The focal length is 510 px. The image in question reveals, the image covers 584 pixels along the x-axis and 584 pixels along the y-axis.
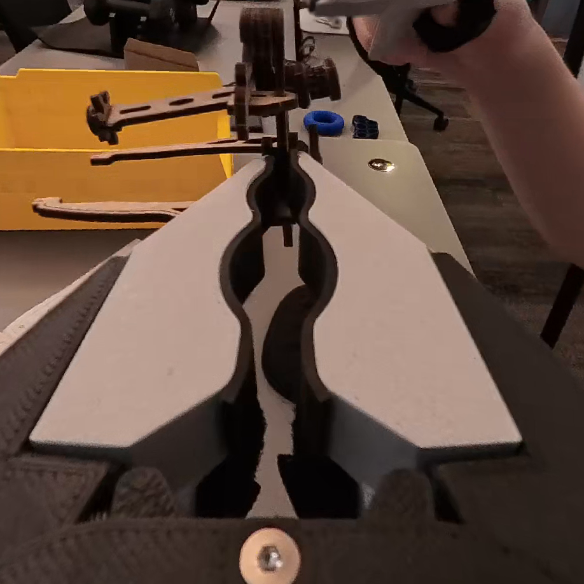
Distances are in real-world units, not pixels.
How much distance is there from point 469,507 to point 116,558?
3.8cm

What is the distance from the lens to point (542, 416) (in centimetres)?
7.2

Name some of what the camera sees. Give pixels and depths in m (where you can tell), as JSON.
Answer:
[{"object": "yellow bin", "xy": [7, 149]}, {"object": "dark brown wooden model", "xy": [257, 97], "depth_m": 0.133}]

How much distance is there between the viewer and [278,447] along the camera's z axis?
0.378 m

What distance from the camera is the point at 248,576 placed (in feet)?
0.184

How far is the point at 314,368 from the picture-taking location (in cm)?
7.7

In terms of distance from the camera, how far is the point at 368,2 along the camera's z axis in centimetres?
16.1

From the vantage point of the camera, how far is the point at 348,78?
3.231 ft

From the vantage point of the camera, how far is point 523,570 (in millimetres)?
55

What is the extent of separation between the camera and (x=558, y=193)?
1.139ft

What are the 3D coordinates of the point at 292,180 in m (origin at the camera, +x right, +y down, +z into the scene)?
(0.000, -0.028, 0.120)

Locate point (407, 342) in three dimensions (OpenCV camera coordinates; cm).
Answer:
(1.7, 0.7, 8.1)
